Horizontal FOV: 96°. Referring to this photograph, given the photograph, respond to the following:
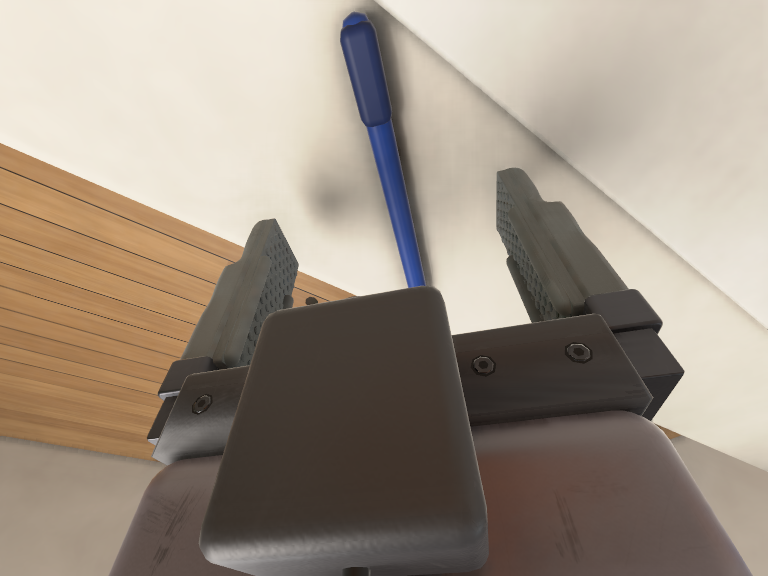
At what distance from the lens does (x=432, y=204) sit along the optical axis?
0.587 feet

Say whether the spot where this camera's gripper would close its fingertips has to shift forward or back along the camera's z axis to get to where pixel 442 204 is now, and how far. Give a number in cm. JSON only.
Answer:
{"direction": "forward", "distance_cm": 2.4}

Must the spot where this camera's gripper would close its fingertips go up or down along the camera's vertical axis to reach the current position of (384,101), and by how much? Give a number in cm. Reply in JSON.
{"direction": "up", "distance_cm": 4.2}

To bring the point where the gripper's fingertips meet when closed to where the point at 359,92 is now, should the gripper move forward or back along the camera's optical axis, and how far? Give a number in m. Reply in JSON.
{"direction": "back", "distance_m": 0.025}

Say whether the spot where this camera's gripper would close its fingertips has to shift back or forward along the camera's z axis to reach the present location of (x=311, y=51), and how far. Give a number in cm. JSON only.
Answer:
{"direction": "back", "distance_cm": 2.4}

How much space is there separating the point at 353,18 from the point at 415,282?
0.412 feet

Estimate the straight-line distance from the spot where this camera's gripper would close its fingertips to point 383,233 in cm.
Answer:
3.5

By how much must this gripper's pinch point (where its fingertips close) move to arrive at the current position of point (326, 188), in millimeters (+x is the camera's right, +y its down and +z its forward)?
(-30, -20, 16)

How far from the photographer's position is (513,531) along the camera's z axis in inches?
1.89

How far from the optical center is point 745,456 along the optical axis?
44.4 cm

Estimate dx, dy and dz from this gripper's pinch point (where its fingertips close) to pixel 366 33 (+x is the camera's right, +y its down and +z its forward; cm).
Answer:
(-0.8, -5.7, -3.7)

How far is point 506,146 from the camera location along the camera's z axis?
0.16 metres

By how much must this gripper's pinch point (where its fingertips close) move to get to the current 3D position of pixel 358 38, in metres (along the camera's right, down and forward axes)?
(-0.010, -0.056, -0.037)

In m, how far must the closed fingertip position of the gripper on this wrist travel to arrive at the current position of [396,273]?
0.06

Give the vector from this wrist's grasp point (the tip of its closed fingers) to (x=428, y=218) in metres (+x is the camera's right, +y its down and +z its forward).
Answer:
(0.022, -0.008, 0.029)

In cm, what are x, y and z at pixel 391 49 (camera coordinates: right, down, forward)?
(0.3, -9.1, 13.2)

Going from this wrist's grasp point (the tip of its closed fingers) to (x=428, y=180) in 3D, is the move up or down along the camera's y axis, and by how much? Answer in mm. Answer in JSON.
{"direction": "up", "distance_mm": 23}

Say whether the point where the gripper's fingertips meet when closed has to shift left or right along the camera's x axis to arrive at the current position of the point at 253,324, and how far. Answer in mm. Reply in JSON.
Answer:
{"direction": "left", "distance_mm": 46}
